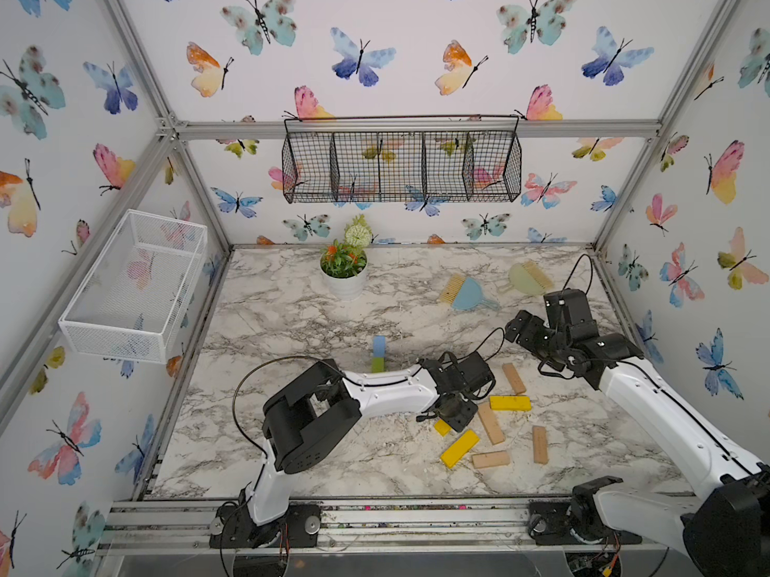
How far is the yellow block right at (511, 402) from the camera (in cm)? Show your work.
Physical span ≈ 9.5 cm
Endpoints: (490, 402), (532, 402)
Span in the image = 532 - 490 = 42 px
Focal length ≈ 390 px
Distance from the camera = focal length · physical span / span in the image = 390 · 9.5 / 42 = 88.2 cm
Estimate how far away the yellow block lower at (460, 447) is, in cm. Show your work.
Physical span ≈ 9.1 cm
Endpoints: (445, 462), (475, 432)
Span in the image = √((475 - 445)² + (462 - 432)²) = 42 px
Distance from the camera = focal length · physical span / span in the image = 390 · 9.1 / 42 = 84.5 cm
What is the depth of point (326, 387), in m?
0.537
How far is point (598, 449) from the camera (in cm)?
84.8
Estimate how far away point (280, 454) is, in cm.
49.2
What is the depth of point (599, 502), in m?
0.637
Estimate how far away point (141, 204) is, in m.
0.811
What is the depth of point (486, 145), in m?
0.964
